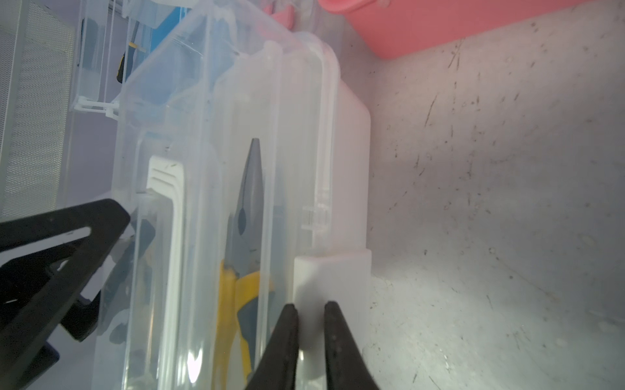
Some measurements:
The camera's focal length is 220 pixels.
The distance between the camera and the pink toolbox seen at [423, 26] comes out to 13.1 centimeters.
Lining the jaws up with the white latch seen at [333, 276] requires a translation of 1.0 centimeters right and 1.4 centimeters up.
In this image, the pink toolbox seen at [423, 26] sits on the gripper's right.
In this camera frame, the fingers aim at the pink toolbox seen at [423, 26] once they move up.
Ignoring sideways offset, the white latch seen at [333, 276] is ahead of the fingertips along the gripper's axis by 0.8 centimeters.
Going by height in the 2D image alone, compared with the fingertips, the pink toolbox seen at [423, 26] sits higher.
